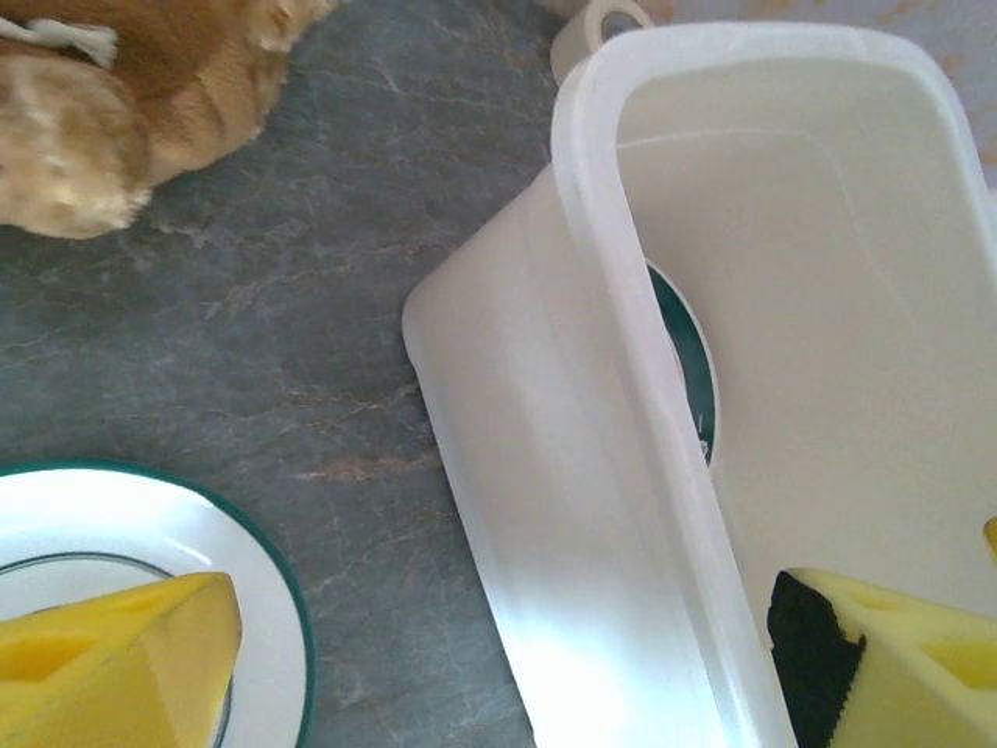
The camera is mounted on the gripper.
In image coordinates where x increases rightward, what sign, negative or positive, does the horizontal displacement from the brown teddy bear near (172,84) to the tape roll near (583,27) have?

positive

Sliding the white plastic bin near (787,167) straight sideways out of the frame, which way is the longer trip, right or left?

left

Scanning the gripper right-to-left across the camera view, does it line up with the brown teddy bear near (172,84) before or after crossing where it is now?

after

